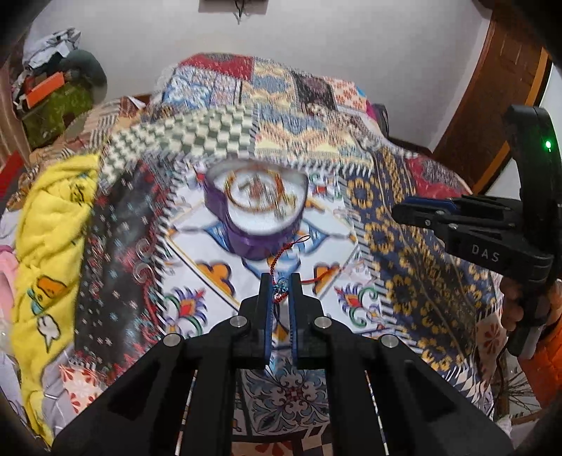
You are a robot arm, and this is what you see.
- What is the direct line distance between the surface at (200, 55) and the surface at (249, 217)? Answer in mm. Just the number.
= 692
- What's the depth of the surface at (175, 118) in this frame? Answer in mm. Just the number.
= 285
- What is the depth value of the surface at (423, 340)? Answer in mm. Just the number.
= 142
- i need the depth for the surface at (249, 217)
Answer in mm. Just the number.
= 175
- Depth order question: does the surface at (442, 159) come after the surface at (372, 263) going away from the camera?
= yep
